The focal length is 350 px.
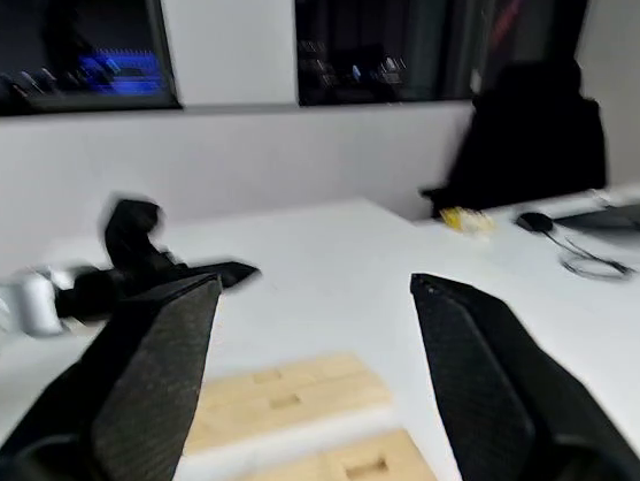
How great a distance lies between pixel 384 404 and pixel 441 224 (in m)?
0.576

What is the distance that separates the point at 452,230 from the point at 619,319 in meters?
0.369

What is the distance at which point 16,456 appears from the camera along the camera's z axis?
0.045 metres

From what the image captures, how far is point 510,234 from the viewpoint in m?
0.780

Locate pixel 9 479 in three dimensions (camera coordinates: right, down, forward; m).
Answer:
(-0.041, 0.031, 0.043)

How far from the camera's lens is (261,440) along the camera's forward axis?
0.315m

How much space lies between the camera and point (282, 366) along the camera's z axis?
1.279 feet

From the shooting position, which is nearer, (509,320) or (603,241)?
(509,320)

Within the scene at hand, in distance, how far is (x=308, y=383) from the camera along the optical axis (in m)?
0.364

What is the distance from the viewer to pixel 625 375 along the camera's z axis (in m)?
0.386

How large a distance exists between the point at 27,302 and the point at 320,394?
268mm

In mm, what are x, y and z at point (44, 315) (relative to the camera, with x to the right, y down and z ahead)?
(-221, 61, 279)

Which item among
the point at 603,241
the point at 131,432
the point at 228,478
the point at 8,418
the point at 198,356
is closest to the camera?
the point at 131,432

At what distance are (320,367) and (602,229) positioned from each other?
0.776 m

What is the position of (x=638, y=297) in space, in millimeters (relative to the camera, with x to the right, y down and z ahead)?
(501, 90, 538)

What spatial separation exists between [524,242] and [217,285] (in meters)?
0.789

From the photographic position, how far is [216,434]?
31.5 cm

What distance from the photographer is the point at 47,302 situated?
0.281m

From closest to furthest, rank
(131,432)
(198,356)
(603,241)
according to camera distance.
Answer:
(131,432), (198,356), (603,241)

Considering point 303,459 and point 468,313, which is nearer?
point 468,313

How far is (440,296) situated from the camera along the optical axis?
0.082 meters

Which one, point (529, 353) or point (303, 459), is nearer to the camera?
point (529, 353)

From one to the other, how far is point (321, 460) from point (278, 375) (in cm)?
11.3
